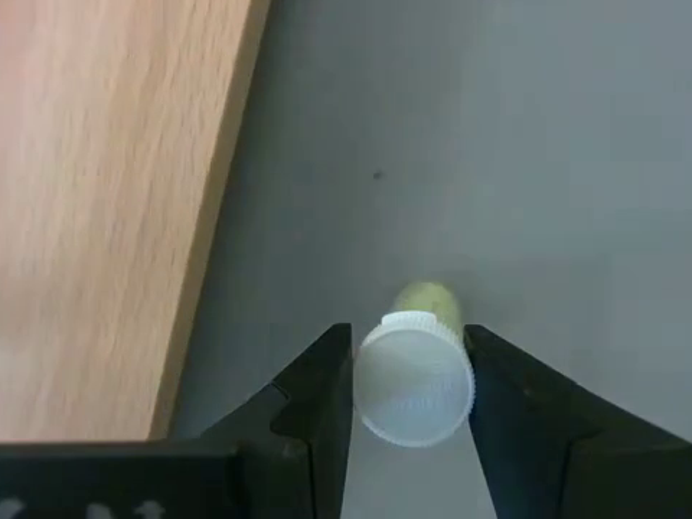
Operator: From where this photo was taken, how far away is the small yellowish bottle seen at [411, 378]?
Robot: 94 millimeters
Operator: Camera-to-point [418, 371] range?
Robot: 94 millimeters
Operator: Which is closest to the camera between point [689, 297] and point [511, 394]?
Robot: point [511, 394]
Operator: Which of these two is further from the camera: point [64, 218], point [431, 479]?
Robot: point [431, 479]
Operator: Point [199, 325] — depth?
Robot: 164 millimeters
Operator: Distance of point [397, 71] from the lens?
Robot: 153 millimeters
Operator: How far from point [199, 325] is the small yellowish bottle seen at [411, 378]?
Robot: 95 millimeters
